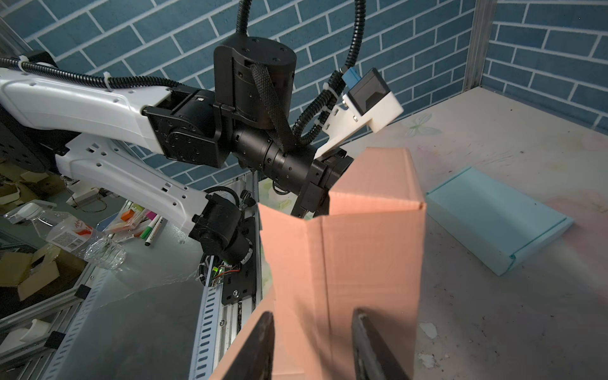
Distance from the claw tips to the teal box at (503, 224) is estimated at 0.365 m.
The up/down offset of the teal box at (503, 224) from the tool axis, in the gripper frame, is 0.087 m down.
